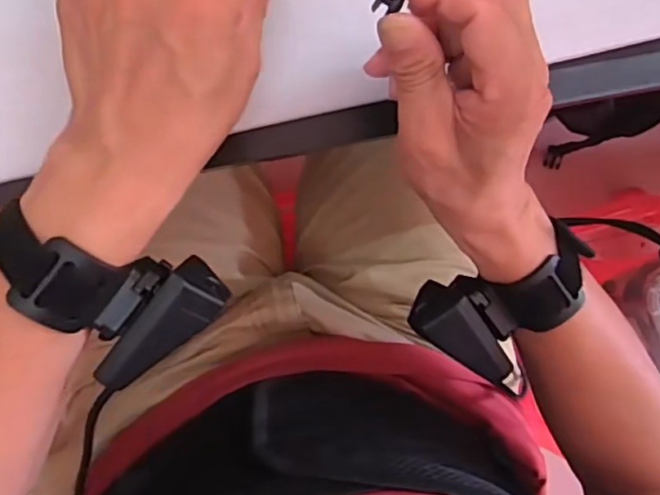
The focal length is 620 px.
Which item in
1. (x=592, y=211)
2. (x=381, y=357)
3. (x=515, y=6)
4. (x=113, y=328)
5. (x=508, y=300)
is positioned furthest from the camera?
(x=592, y=211)

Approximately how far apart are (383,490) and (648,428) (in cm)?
16.3

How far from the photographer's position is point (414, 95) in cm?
26.6

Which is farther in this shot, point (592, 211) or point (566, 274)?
point (592, 211)

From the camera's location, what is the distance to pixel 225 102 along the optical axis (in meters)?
0.282

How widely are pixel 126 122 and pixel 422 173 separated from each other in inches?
5.15

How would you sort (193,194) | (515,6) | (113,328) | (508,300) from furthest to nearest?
(193,194) > (508,300) > (113,328) > (515,6)

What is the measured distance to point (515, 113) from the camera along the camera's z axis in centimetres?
24.7

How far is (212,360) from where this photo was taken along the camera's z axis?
1.527 ft

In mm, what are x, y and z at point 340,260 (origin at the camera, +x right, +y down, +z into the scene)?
(9, 10, 531)

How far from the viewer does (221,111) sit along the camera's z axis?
0.281 m

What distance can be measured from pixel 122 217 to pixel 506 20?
0.603 feet

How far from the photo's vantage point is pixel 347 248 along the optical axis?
52.5 cm

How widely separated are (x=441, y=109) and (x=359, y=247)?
0.862 feet

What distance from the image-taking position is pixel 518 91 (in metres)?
0.243

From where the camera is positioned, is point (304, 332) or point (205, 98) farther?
point (304, 332)

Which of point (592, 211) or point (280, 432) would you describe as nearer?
point (280, 432)

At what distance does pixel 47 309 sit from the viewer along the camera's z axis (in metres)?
0.277

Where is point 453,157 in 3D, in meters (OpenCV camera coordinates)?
(0.055, -0.040, 0.271)

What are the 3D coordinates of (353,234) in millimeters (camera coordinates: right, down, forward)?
(20, -11, 522)

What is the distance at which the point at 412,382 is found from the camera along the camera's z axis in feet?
1.490

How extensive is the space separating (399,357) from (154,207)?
23.8cm

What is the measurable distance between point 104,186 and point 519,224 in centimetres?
19.7
